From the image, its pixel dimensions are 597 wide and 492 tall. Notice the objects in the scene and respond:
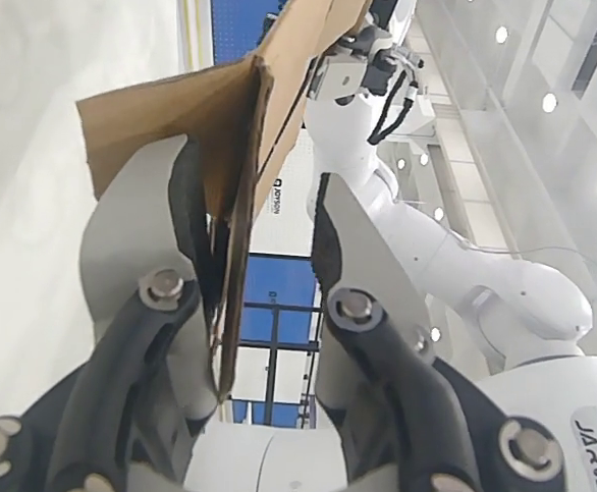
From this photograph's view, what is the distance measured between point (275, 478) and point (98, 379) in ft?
1.68

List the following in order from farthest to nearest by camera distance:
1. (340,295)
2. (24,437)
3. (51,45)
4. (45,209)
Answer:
(45,209), (51,45), (340,295), (24,437)

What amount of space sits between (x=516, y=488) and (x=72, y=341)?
0.41m

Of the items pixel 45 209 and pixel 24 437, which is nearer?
pixel 24 437

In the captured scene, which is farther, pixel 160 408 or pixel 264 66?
pixel 264 66

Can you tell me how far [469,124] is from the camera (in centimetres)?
631.3

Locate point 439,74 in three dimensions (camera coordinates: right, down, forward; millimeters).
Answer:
(2012, -2423, 6801)

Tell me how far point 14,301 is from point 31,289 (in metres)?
0.02

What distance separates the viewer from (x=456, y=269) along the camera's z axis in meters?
0.68

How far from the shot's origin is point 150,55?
0.53 meters

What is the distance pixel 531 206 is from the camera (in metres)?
5.41

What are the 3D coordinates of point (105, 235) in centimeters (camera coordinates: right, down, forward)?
(-4.0, -0.2, 9.8)

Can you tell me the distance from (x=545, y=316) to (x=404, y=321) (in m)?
0.61

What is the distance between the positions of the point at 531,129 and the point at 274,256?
11.370ft

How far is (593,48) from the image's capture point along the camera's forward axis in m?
4.60

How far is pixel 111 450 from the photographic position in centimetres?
6.7

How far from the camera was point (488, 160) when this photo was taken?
19.668ft

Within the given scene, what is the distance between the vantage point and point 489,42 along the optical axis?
6.14 m

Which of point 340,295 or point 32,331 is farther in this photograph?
point 32,331

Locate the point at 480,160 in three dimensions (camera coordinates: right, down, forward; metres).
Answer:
(2.277, -1.070, 6.138)

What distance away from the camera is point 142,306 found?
0.09 m

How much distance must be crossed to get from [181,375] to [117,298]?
2.1cm

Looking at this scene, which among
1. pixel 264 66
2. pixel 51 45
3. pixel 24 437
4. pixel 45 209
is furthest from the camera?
pixel 45 209
